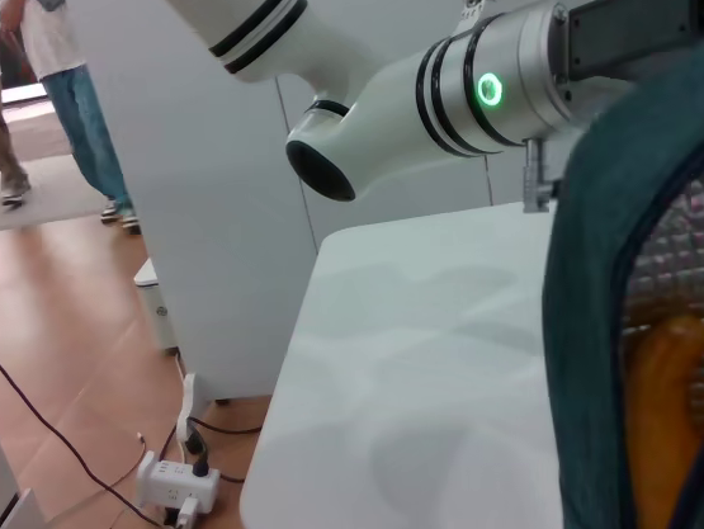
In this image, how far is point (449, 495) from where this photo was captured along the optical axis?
1.095 feet

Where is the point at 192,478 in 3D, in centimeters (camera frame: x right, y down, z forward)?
(-33.3, 44.8, 162.7)

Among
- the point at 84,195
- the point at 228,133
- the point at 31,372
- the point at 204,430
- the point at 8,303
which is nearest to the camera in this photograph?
the point at 228,133

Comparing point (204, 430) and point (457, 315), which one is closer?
point (457, 315)

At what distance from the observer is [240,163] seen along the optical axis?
1.46 m

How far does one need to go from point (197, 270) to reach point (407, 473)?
50.27 inches

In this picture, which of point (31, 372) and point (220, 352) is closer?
point (220, 352)

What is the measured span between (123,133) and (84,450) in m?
0.88

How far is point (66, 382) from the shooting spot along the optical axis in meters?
2.29

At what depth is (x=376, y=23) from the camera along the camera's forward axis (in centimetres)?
124.3

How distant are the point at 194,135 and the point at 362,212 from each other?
0.35 meters

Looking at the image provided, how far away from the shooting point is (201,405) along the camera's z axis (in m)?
1.89

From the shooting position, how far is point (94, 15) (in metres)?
1.35

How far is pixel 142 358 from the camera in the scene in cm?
233.5

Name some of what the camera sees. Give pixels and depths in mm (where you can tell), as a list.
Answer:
- banana (661, 388)
- blue bag (601, 333)
- power strip (178, 490): 1607 mm

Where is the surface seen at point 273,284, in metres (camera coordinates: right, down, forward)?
(-0.160, 0.041, 1.571)

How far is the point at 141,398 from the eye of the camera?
2116 mm

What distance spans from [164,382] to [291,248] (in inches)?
33.31
